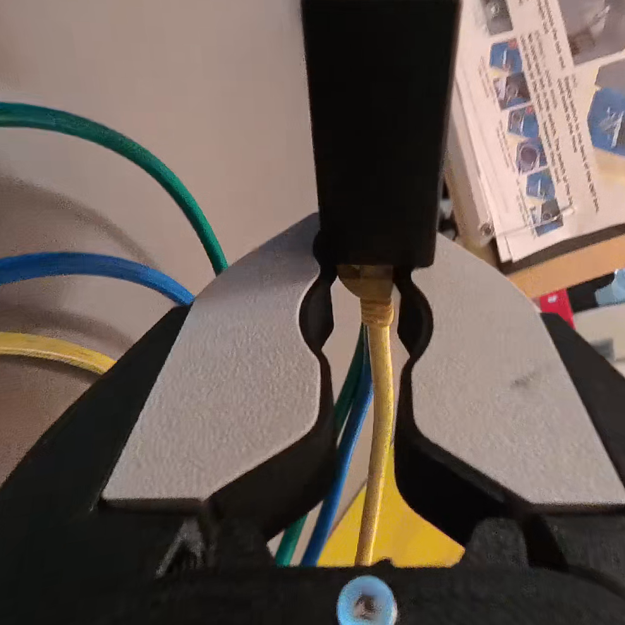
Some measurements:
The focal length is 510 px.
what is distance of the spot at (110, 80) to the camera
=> Around 20.6 cm.
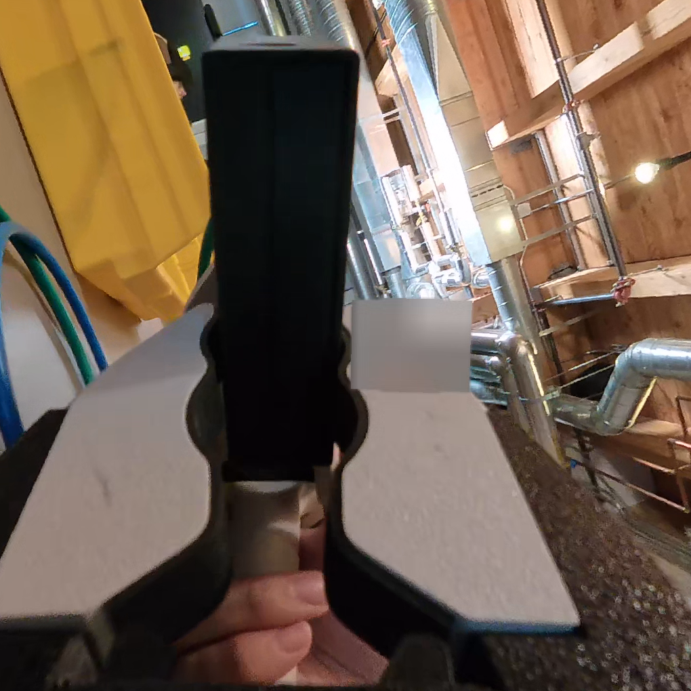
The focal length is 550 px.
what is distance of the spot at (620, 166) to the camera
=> Around 381.2 cm.
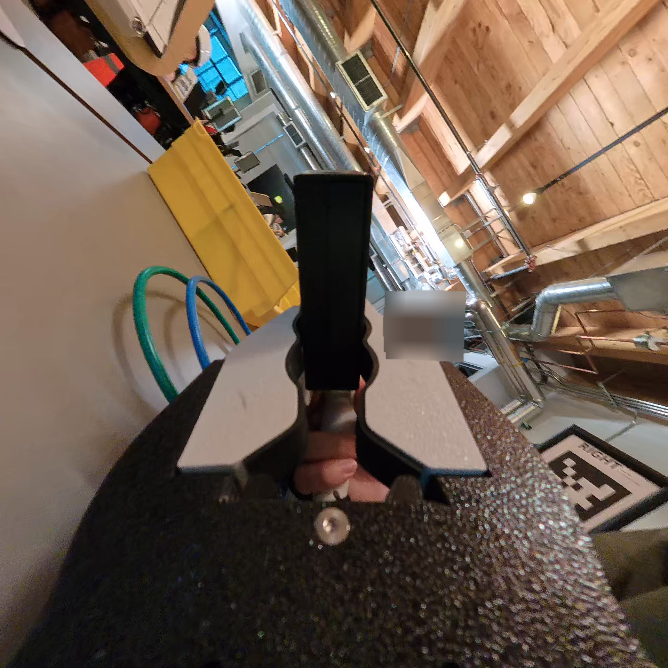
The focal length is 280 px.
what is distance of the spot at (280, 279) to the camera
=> Around 35.3 cm.
